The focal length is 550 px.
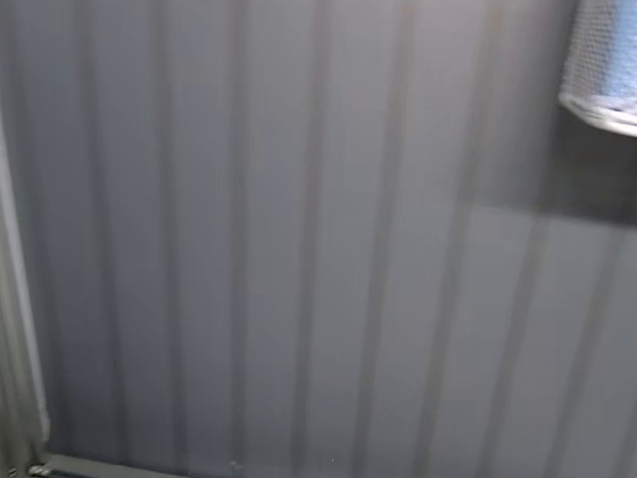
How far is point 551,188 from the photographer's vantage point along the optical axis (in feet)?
1.244

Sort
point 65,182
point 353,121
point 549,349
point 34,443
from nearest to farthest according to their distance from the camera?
point 353,121, point 549,349, point 65,182, point 34,443

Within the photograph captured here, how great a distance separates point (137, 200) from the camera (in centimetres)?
44.9

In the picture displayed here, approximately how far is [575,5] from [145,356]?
42.3 cm

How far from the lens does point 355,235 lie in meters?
0.422

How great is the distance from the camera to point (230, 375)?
0.490 meters

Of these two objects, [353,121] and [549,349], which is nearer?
[353,121]

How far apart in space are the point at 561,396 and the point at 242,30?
1.176ft

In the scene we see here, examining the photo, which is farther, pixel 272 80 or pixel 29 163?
pixel 29 163

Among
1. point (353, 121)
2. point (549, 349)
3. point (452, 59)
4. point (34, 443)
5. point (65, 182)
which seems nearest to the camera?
point (452, 59)

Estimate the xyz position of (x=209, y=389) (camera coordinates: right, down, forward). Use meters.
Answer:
(-0.094, 0.126, 0.499)

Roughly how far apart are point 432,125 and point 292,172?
10.7cm

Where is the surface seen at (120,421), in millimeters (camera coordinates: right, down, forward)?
(-182, 161, 533)

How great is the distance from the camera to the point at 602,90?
262mm

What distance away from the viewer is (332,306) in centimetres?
44.6

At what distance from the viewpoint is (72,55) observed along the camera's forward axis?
1.379ft

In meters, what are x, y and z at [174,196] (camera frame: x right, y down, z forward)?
(-0.108, -0.030, 0.442)

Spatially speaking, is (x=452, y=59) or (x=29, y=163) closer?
(x=452, y=59)

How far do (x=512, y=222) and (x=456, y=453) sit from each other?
20.4cm

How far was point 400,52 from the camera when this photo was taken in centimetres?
37.1

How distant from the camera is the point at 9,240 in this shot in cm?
48.1

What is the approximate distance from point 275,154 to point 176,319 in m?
0.164

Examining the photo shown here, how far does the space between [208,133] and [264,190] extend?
0.182 feet
